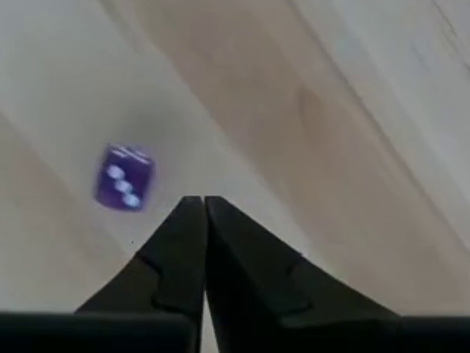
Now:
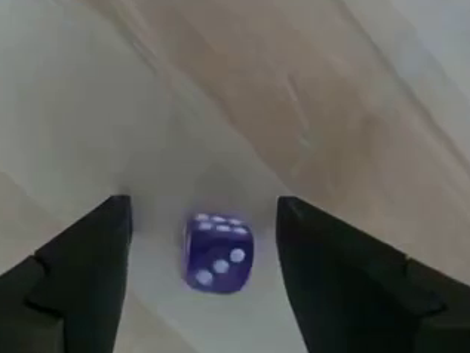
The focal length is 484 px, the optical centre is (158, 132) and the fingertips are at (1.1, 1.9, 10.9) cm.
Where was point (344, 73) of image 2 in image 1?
[285, 54]
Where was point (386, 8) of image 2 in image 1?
[321, 0]
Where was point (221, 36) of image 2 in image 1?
[187, 14]
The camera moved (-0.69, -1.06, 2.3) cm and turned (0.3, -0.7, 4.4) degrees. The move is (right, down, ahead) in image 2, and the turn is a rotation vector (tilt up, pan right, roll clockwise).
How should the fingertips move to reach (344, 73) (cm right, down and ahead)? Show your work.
Same point in image 1: (285, 54)
Lens distortion: small
With the camera's turn undone = (285, 54) rotated by (-0.3, 0.7, -4.4) degrees = (285, 47)
Parallax in x = 285 − 344 = -59 px
Pixels from centre = 285 − 158 = 127 px
Depth = (focal length × move right − pixels from centre × move ahead) / parallax = (484 × (-0.69) − 127 × 2.3) / (-59) = (-333.96 − 292.1) / (-59) = -626.06 / (-59) = 10.6 cm
Right of the camera = (x − centre x) × depth / focal length = (344 − 158) × 10.6 / 484 = 4.1 cm
Down from the camera = (y − centre y) × depth / focal length = (73 − 132) × 10.6 / 484 = -1.3 cm
Offset = (right, down, depth) − fingertips = (4.1, -1.3, 10.6) − (1.1, 1.9, 10.9) = (3.0, -3.2, -0.3) cm
Would closing now pinch that exact spot? no
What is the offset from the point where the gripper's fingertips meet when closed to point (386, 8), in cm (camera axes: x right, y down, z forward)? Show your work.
Same point in image 1: (321, 0)
Lens distortion: small
With the camera's turn undone = (321, 0) rotated by (-0.3, 0.7, -4.4) degrees = (317, -10)
Parallax in x = 317 − 386 = -69 px
Pixels from centre = 317 − 158 = 159 px
Depth = (focal length × move right − pixels from centre × move ahead) / parallax = (484 × (-0.69) − 159 × 2.3) / (-69) = (-333.96 − 365.7) / (-69) = -699.66 / (-69) = 10.1 cm
Right of the camera = (x − centre x) × depth / focal length = (386 − 158) × 10.1 / 484 = 4.8 cm
Down from the camera = (y − centre y) × depth / focal length = (8 − 132) × 10.1 / 484 = -2.6 cm
Offset = (right, down, depth) − fingertips = (4.8, -2.6, 10.1) − (1.1, 1.9, 10.9) = (3.7, -4.5, -0.8) cm
Would closing now pinch that exact spot? no
